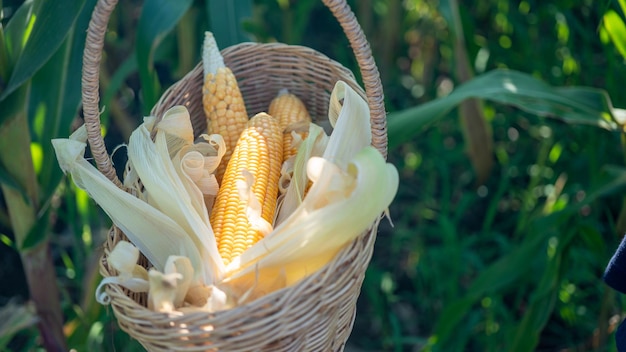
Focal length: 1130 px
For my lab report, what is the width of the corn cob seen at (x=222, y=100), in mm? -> Looks like 47mm.
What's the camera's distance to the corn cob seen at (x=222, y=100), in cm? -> 131.0cm.
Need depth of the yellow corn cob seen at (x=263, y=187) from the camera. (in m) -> I'd say 1.229m.
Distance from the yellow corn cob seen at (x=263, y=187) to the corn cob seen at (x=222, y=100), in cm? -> I'd say 13.9cm.
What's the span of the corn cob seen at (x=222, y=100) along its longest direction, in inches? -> It comes to about 6.9in.
